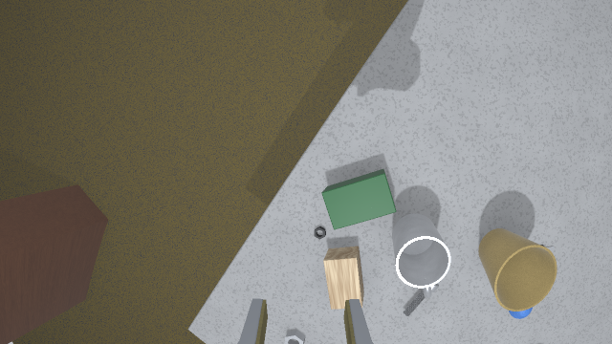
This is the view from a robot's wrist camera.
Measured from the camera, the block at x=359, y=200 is 39 cm away.
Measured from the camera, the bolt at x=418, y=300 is 43 cm away.
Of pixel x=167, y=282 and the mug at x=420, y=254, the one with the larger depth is pixel x=167, y=282.
